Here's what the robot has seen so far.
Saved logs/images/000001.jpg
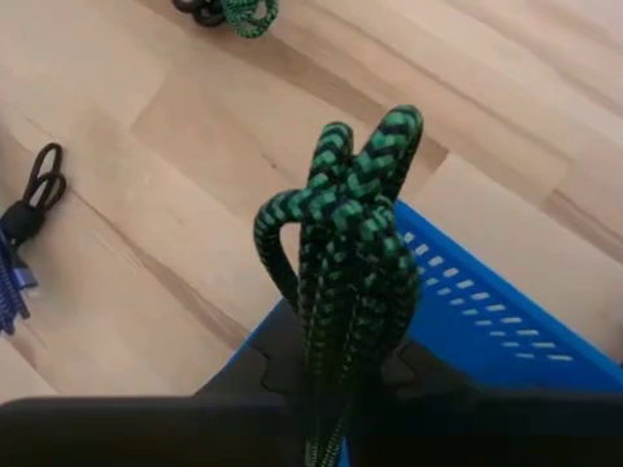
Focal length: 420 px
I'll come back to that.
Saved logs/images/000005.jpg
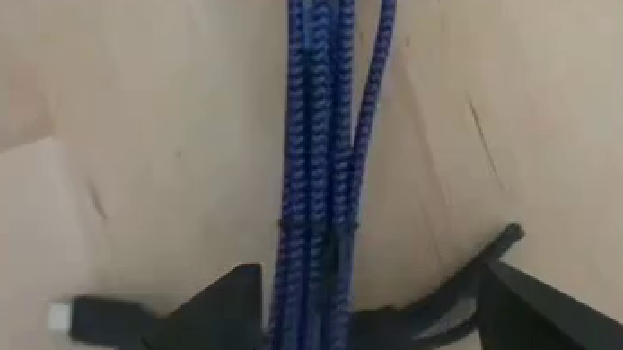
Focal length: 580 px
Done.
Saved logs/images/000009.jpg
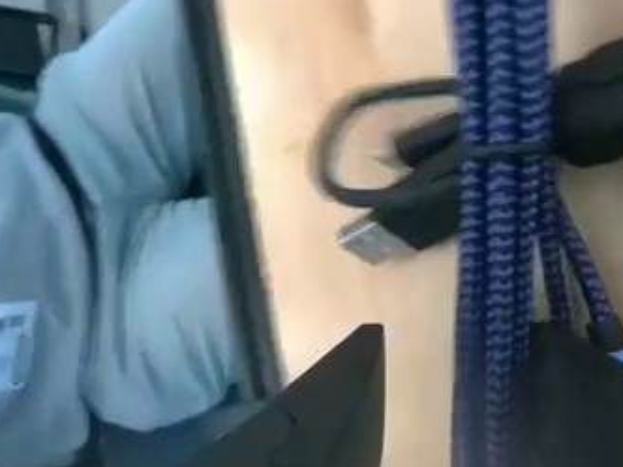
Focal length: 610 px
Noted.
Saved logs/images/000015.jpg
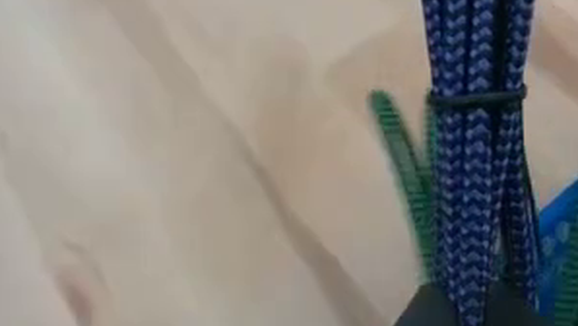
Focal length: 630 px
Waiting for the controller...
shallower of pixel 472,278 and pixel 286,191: Pixel 472,278
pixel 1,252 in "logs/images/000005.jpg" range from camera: 0.147 meters
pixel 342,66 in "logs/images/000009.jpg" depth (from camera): 0.152 meters
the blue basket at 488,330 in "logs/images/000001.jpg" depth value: 0.188 meters
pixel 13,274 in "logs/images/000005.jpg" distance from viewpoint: 0.147 meters
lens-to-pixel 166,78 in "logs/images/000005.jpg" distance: 0.150 meters
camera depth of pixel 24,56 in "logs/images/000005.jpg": 0.151 meters
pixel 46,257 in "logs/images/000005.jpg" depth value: 0.147 meters
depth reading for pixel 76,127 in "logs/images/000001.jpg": 0.237 meters
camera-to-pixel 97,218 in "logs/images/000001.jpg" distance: 0.229 meters
